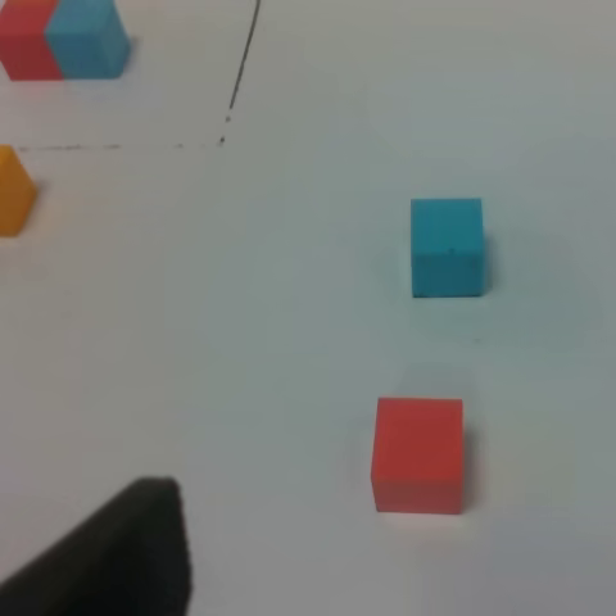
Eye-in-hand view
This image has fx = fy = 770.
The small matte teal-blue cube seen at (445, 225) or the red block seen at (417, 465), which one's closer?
The red block, by the look of it.
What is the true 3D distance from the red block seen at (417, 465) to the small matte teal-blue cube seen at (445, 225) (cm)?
13.7 centimetres or so.
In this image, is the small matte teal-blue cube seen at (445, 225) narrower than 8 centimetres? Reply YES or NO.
YES
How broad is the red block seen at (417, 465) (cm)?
Close to 3.7 centimetres.
